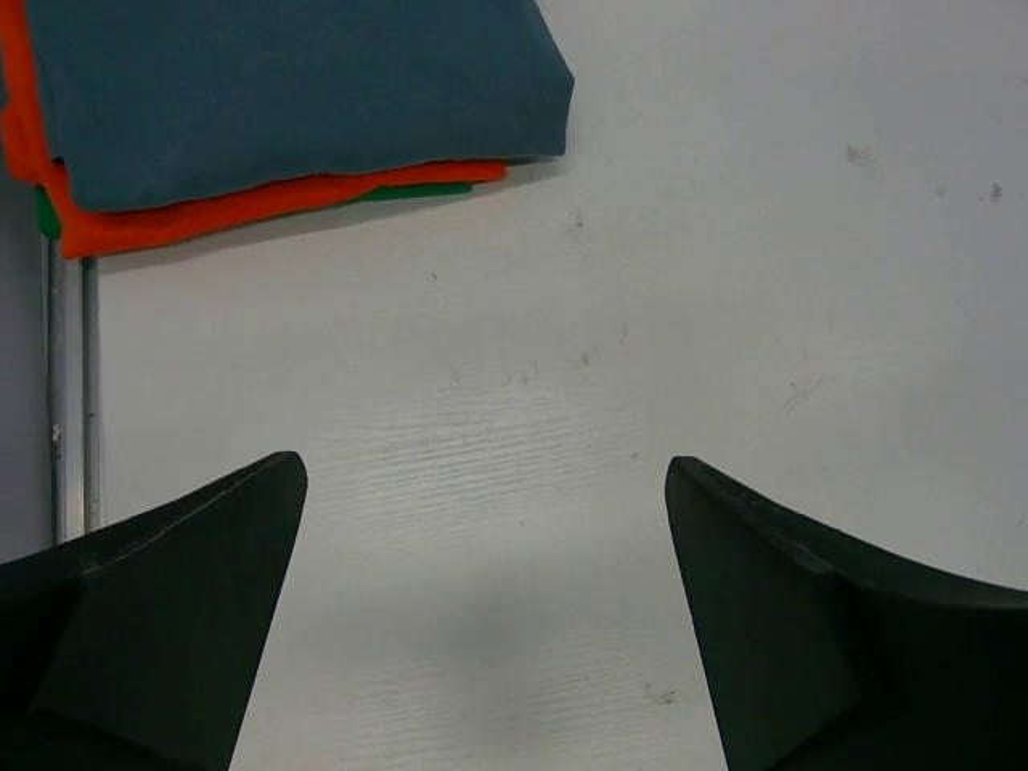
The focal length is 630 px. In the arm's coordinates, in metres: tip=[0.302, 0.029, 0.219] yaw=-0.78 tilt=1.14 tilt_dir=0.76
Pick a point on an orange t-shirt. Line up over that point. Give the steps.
Orange t-shirt: pixel (90, 233)
Where the gripper would land: (474, 520)
Gap right in the picture ≈ -0.207 m
Gap up in the picture ≈ 0.144 m
Picture right, in the arm's axes = (cos(yaw), sin(yaw)) = (cos(-0.78), sin(-0.78)) = (0.711, -0.703)
Picture up, in the arm's axes = (-sin(yaw), cos(yaw)) = (0.703, 0.711)
Move = gap right * picture right + gap up * picture up = -0.207 * (0.711, -0.703) + 0.144 * (0.703, 0.711) = (-0.046, 0.248) m
Target = tip + move = (0.302, 0.029) + (-0.046, 0.248) = (0.256, 0.277) m
Length of the move = sqrt((-0.046)^2 + 0.248^2) = 0.252 m
Lined up before moving (within 0.02 m)? 0.252 >= 0.02, so no
